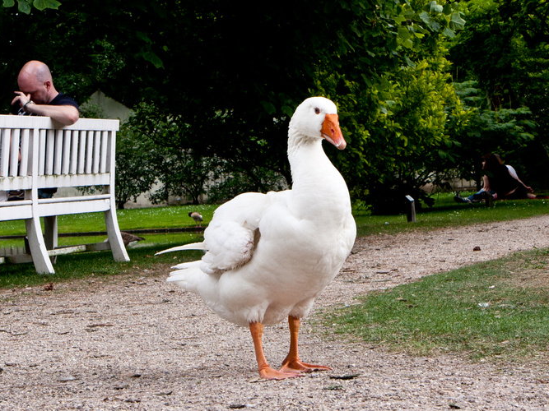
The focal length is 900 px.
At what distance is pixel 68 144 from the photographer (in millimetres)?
7599

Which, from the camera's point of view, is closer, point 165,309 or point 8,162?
point 165,309

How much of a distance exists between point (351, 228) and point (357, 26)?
5.66 metres

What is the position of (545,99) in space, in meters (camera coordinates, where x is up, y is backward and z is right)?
(2.92, -24.81, 7.49)

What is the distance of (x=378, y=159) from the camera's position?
1501 centimetres

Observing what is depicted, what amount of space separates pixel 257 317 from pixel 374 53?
6.29 m

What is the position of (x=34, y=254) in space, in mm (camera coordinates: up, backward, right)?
(-405, -7511, -1983)

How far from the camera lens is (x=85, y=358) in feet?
14.4

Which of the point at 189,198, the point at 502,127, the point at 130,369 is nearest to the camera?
the point at 130,369

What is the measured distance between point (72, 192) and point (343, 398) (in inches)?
1154

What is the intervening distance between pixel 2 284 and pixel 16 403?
374cm

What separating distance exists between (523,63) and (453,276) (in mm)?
19273

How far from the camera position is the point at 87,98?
22.6 metres

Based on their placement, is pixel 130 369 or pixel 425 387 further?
pixel 130 369

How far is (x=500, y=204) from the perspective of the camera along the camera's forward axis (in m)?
19.5

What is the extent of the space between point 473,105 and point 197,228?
8.99 m

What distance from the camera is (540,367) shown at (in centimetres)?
370

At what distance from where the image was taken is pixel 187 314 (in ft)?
18.4

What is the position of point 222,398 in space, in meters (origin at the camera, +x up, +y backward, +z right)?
(-0.73, -3.40, -0.19)

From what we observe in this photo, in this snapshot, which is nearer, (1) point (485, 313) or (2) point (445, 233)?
(1) point (485, 313)

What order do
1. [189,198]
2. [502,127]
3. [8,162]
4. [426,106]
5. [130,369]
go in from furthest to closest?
[189,198] → [502,127] → [426,106] → [8,162] → [130,369]

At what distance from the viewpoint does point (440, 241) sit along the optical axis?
32.7 ft

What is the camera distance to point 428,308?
530 centimetres
